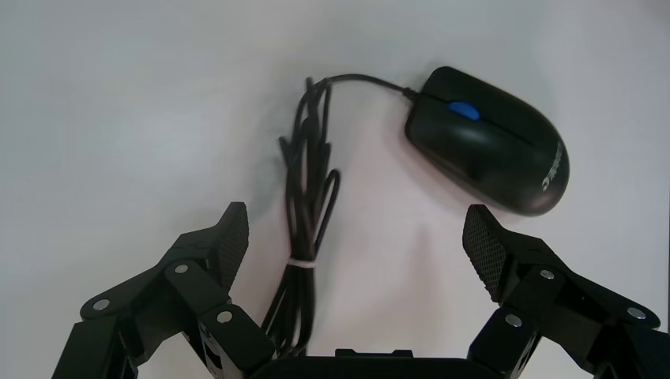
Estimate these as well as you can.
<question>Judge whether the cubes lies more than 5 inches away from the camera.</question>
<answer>no cubes in view</answer>
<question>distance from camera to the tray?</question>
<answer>no tray visible</answer>
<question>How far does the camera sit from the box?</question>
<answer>box not visible</answer>
<question>Given the spot at (436, 176) and the spot at (44, 221), return the one farther from the camera.</question>
<answer>the spot at (436, 176)</answer>
